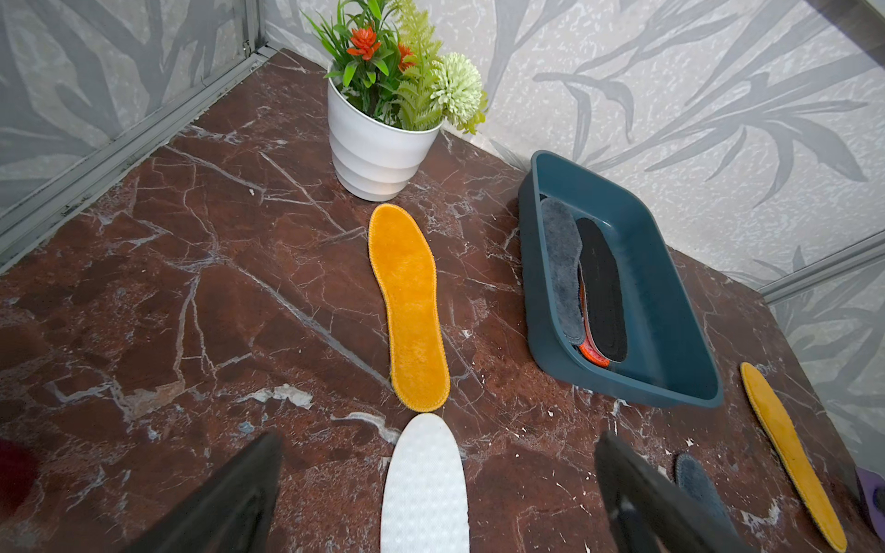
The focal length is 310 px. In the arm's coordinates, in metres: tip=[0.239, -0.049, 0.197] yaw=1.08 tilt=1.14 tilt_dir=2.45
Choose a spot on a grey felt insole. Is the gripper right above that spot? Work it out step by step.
Grey felt insole: at (560, 229)
Spot straight below the gripper: (341, 488)
Offset right in the image ≈ 0.258 m
Offset up in the image ≈ 0.309 m
Image right, in the arm's axes = (cos(yaw), sin(yaw)) = (cos(1.08), sin(1.08)) = (0.471, 0.882)
Image up, in the arm's axes = (-sin(yaw), cos(yaw)) = (-0.882, 0.471)
Move = offset right · image right + offset up · image up = 0.258 · (0.471, 0.882) + 0.309 · (-0.882, 0.471) = (-0.151, 0.373) m
Goal = tip + move = (0.239, -0.049) + (-0.151, 0.373) = (0.088, 0.324) m
Distance to move = √((-0.151)² + 0.373²) = 0.402 m
Lined up (within 0.02 m)? 0.402 ≥ 0.02, so no
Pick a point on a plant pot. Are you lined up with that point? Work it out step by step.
Plant pot: at (379, 154)
Spot straight below the gripper: (341, 488)
Offset right in the image ≈ -0.024 m, after correcting for the viewing angle (in raw pixels, the point is right of the landing spot)
Offset up in the image ≈ 0.272 m
Image right, in the arm's axes = (cos(yaw), sin(yaw)) = (cos(1.08), sin(1.08)) = (0.471, 0.882)
Image up, in the arm's axes = (-sin(yaw), cos(yaw)) = (-0.882, 0.471)
Move = offset right · image right + offset up · image up = -0.024 · (0.471, 0.882) + 0.272 · (-0.882, 0.471) = (-0.251, 0.107) m
Goal = tip + move = (0.239, -0.049) + (-0.251, 0.107) = (-0.012, 0.058) m
Distance to move = √((-0.251)² + 0.107²) = 0.273 m
Lined up (within 0.02 m)? 0.273 ≥ 0.02, so no
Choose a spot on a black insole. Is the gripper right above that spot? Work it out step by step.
Black insole: at (597, 260)
Spot straight below the gripper: (341, 488)
Offset right in the image ≈ 0.322 m
Offset up in the image ≈ 0.276 m
Image right, in the arm's axes = (cos(yaw), sin(yaw)) = (cos(1.08), sin(1.08)) = (0.471, 0.882)
Image up, in the arm's axes = (-sin(yaw), cos(yaw)) = (-0.882, 0.471)
Move = offset right · image right + offset up · image up = 0.322 · (0.471, 0.882) + 0.276 · (-0.882, 0.471) = (-0.092, 0.414) m
Goal = tip + move = (0.239, -0.049) + (-0.092, 0.414) = (0.147, 0.365) m
Distance to move = √((-0.092)² + 0.414²) = 0.424 m
Lined up (within 0.02 m)? 0.424 ≥ 0.02, so no
